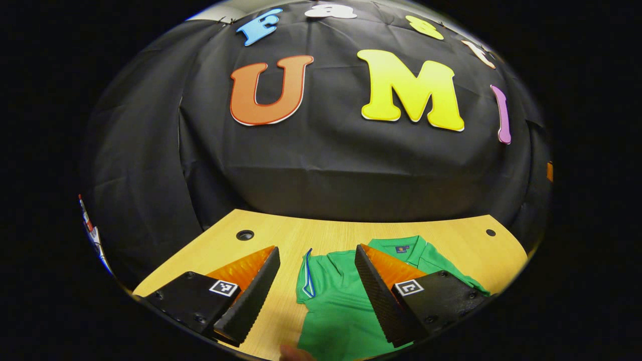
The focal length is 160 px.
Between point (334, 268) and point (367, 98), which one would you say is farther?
point (367, 98)

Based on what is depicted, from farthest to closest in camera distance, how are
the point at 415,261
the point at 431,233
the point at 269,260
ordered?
the point at 431,233 → the point at 415,261 → the point at 269,260

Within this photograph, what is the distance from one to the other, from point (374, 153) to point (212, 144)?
1.700 ft

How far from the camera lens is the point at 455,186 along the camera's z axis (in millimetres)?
369

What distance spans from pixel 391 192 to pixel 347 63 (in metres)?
0.457

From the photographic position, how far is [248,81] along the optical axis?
0.398m

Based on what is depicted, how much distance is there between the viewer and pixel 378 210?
44.8cm

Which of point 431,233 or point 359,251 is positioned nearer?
point 359,251

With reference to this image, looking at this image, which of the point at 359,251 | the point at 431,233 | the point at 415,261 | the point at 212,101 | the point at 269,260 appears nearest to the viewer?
the point at 269,260

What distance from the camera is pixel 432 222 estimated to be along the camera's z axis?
413 mm

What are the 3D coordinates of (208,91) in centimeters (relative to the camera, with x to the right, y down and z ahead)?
(-41.7, -39.3, 39.3)

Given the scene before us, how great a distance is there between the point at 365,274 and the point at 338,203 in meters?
0.356

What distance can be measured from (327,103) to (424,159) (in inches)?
12.64

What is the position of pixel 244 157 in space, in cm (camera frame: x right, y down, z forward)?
(-23.4, -9.0, 45.3)

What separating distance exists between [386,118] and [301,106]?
23.7 cm

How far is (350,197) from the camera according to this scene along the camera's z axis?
44.8 centimetres

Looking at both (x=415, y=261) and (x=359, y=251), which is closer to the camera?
(x=359, y=251)

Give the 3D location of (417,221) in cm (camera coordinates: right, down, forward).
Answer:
(31.6, 14.3, 44.1)

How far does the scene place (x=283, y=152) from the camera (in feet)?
1.431

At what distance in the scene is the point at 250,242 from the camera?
0.349 meters

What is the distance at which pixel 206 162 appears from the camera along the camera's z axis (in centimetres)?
47.3

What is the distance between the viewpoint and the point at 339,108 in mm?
389

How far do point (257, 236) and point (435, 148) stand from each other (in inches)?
21.87
